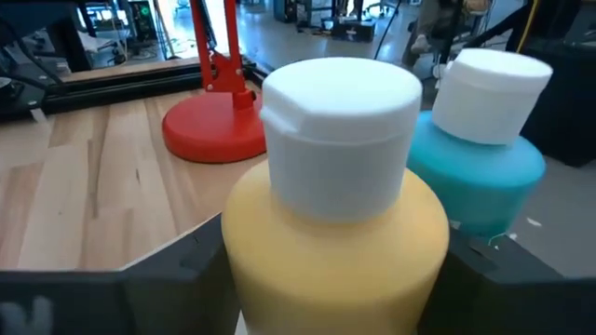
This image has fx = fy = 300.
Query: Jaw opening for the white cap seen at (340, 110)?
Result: The white cap seen at (340, 110): about 0.028 m.
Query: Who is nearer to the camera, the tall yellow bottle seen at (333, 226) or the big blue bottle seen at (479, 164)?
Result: Closer: the tall yellow bottle
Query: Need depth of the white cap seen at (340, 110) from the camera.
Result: Maybe 0.051 m.
